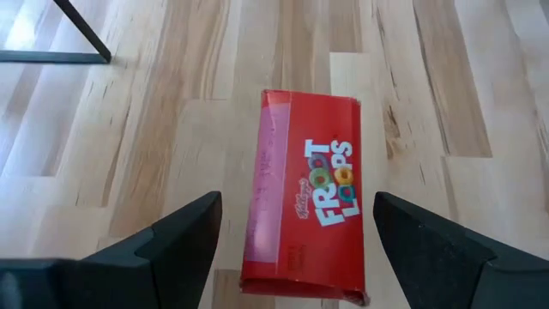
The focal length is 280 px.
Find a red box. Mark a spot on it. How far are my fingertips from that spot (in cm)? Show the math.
Where the fingertips would meet: pixel (302, 205), depth: about 11.0 cm
Red box: pixel (304, 251), depth: about 8.5 cm
Forward = object depth - fingertip depth = 8.5 - 11.0 = -2.5 cm
Right of the fingertips: about -0.2 cm
Down from the fingertips: about 1.0 cm
Total distance = sqrt(forward^2 + right^2 + down^2) = sqrt((-2.5)^2 + (-0.2)^2 + 1.0^2) = 2.7 cm
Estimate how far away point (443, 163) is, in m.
0.227
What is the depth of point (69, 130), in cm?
23.5
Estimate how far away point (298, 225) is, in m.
0.088
